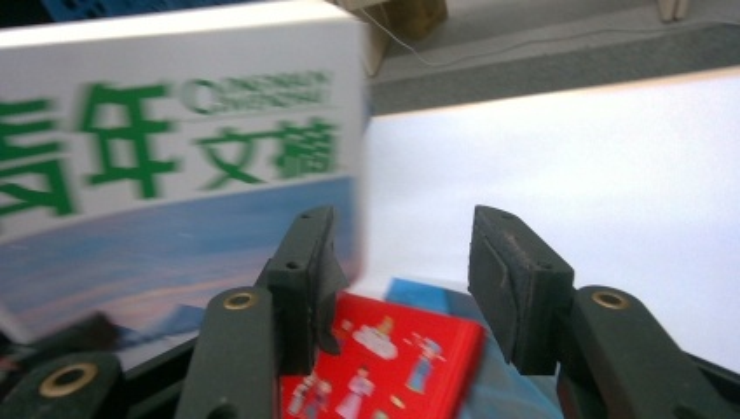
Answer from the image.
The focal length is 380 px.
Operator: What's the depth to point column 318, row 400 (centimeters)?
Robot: 26.7 centimeters
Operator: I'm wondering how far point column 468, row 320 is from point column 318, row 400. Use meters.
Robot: 0.121 meters
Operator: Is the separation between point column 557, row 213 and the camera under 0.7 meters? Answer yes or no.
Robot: yes
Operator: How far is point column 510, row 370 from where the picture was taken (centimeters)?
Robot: 22.7 centimeters
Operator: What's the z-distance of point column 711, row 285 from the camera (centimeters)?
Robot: 24.5 centimeters
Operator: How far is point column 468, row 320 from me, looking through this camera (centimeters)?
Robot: 23.7 centimeters
